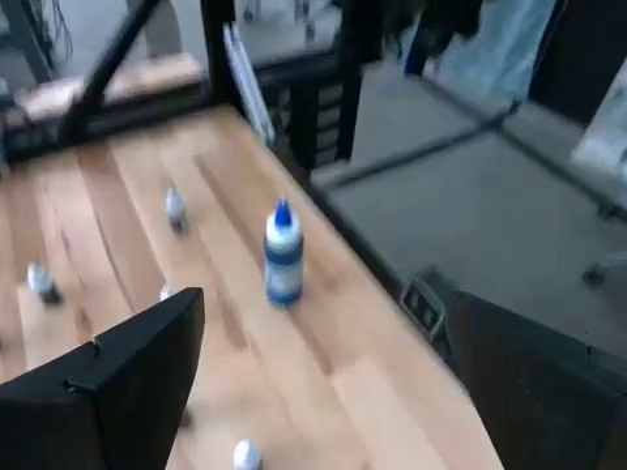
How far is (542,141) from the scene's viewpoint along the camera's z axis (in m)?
2.00

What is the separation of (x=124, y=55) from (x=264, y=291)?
1.127ft

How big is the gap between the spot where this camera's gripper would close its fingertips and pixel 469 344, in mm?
33

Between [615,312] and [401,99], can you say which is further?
[401,99]

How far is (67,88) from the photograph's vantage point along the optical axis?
2.063 ft

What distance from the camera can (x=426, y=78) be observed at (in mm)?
2378

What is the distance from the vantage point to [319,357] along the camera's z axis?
36.9 centimetres

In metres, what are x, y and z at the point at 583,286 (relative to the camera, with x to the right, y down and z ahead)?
(0.900, 0.173, 1.439)

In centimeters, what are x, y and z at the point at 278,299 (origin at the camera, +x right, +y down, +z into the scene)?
(-3.3, 6.0, 39.4)

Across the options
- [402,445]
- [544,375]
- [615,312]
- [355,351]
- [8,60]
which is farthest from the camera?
[8,60]

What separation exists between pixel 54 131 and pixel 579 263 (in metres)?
1.61

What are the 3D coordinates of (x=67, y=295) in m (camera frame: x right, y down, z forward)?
(-0.237, 0.058, 0.393)

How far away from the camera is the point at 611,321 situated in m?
1.35

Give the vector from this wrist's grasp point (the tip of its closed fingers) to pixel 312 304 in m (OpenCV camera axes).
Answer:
(-0.007, 0.047, 0.293)

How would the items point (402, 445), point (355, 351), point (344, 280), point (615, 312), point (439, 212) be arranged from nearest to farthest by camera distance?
point (402, 445)
point (355, 351)
point (344, 280)
point (615, 312)
point (439, 212)

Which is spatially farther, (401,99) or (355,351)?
(401,99)

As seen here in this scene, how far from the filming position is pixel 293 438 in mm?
325

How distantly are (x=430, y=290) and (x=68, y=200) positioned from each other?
0.41 m

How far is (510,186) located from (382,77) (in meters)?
1.00

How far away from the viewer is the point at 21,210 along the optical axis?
18.23 inches

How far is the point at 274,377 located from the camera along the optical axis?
13.97 inches

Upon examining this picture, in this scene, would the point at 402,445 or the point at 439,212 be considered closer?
the point at 402,445

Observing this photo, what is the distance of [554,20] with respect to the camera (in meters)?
1.88

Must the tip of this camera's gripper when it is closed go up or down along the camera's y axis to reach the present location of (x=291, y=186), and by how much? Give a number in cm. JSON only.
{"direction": "up", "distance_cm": 7.9}

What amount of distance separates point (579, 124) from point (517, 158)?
0.39 m

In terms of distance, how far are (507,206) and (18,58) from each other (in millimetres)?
2268

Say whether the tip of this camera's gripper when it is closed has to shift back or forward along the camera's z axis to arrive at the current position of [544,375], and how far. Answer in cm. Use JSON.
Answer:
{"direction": "back", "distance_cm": 3.5}
